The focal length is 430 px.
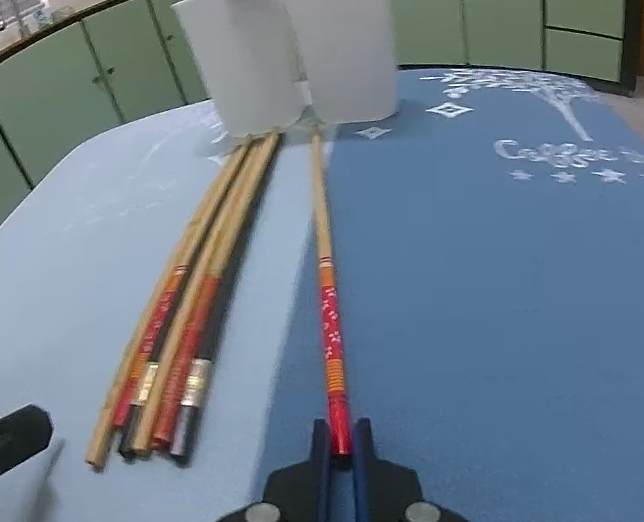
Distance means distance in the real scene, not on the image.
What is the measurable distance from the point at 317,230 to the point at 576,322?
0.401 ft

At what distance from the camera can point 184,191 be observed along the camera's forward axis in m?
0.28

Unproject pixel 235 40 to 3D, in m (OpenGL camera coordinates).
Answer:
(-0.061, 0.158, -0.268)

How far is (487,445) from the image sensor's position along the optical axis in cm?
11.2

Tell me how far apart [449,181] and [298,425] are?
0.15 metres

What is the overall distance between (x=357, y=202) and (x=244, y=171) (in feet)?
0.28

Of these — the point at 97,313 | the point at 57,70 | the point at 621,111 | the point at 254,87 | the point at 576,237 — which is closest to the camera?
the point at 576,237

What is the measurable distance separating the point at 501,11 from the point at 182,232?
6.399 feet

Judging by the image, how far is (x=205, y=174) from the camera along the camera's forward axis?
0.29 m

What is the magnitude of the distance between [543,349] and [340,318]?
77 mm

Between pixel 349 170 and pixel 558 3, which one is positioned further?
pixel 558 3

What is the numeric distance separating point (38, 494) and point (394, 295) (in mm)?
170

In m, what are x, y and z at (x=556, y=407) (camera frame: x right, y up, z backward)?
(0.075, -0.045, -0.115)

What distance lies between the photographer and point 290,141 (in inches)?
11.71

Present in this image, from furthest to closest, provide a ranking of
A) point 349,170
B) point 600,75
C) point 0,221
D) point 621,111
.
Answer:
point 600,75
point 621,111
point 0,221
point 349,170

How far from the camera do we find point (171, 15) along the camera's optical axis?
5.808 ft

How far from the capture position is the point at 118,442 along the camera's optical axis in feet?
0.45

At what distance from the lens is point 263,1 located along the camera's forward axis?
0.809 feet

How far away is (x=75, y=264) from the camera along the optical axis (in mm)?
246

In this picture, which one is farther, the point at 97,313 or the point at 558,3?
the point at 558,3

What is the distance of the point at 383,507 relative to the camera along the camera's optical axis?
74 mm

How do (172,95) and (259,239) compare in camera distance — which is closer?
(259,239)

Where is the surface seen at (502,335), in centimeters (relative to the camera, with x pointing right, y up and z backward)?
(6.5, -2.5, -14.1)
